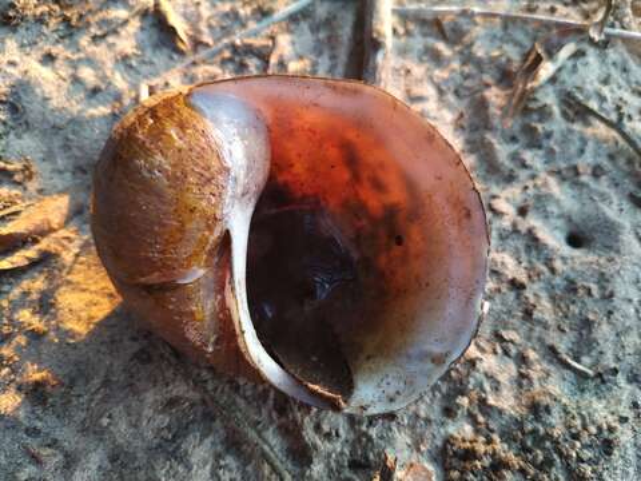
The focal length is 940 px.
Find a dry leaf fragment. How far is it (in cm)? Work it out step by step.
Location: (540, 67)
Opposite edges: (504, 124), (572, 28)
Apparent span = sqrt((572 - 504)**2 + (124 - 28)**2) = 118 px
Real span ~ 1.7 cm
Distance from the camera = focal length * real span / apparent span = 940 * 1.7 / 118 = 13.5 cm
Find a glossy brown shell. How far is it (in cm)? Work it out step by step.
Location: (306, 159)
Opposite edges: (100, 162), (482, 287)
Apparent span = sqrt((482 - 100)**2 + (287 - 162)**2) = 402 px
Real span ~ 4.4 cm
Distance from the camera = focal length * real span / apparent span = 940 * 4.4 / 402 = 10.3 cm
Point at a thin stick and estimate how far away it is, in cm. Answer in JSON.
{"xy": [572, 364], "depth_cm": 11.1}
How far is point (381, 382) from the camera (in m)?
0.104
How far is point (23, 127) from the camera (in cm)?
11.7
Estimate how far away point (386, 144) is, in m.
0.107
